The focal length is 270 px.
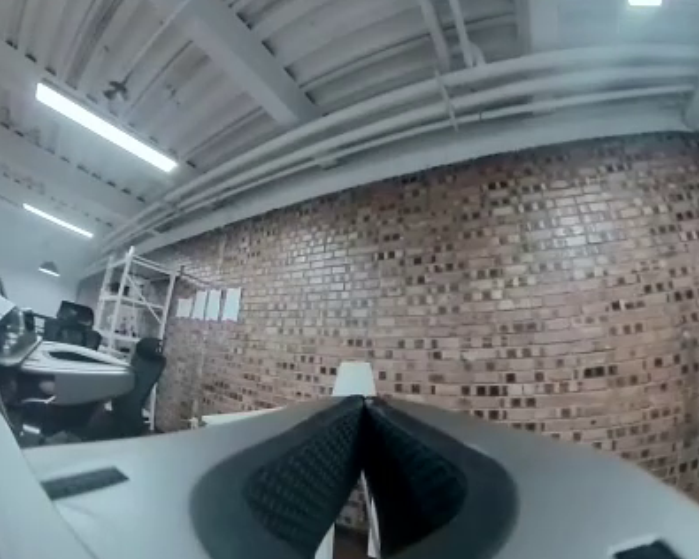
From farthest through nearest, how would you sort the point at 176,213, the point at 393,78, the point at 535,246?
1. the point at 176,213
2. the point at 393,78
3. the point at 535,246

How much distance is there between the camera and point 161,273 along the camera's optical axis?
2774 mm

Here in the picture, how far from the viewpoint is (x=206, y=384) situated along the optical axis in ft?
6.87

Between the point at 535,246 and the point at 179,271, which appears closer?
the point at 535,246

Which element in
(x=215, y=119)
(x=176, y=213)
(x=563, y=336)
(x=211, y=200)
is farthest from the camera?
(x=176, y=213)

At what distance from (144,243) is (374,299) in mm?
4245

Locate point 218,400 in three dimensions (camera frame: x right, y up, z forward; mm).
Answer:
(-1057, -987, 1966)

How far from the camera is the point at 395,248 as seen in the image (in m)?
1.56

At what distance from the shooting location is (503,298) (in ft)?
3.89

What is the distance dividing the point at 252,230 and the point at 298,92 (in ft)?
4.07

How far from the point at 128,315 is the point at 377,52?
360.5 centimetres

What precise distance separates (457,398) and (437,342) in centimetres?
29.4

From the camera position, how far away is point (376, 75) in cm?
146.8

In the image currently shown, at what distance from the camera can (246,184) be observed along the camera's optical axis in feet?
7.06

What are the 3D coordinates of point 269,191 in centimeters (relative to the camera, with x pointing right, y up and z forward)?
(-74.3, 80.2, 233.1)

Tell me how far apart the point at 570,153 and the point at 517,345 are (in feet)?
3.73

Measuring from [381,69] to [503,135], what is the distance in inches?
35.42

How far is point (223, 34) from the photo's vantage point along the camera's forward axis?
1002mm

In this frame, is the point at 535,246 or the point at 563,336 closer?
the point at 563,336

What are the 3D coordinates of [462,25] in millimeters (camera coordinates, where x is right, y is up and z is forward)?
(507, 1154, 842)

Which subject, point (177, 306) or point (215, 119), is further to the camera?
point (177, 306)

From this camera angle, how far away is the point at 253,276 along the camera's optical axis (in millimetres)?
2116

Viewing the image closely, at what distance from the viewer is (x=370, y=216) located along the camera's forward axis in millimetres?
1712
